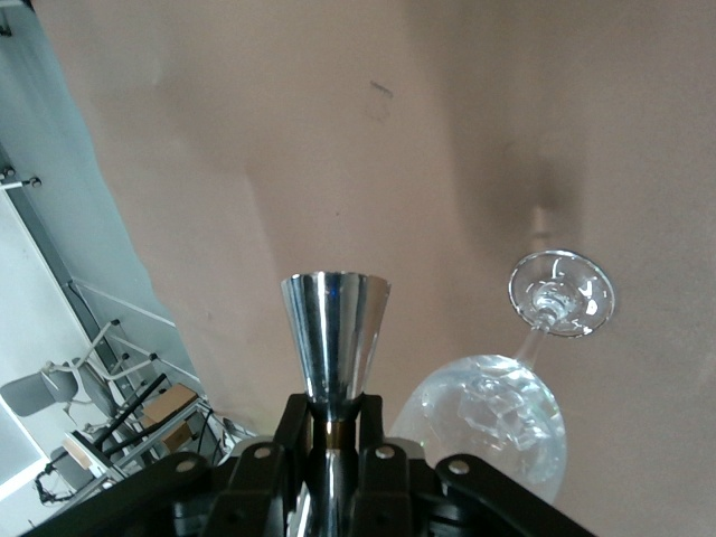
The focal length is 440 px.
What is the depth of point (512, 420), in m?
0.199
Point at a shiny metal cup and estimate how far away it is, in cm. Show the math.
Position in the image: (333, 308)
Edges: (335, 273), (335, 421)
Span in pixels = 421 - 273 = 148 px
True span ≈ 4.9 cm
Distance = focal length × true span / span in pixels = 440 × 4.9 / 148 = 14.6 cm
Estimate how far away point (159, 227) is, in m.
0.604
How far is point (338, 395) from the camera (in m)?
0.143
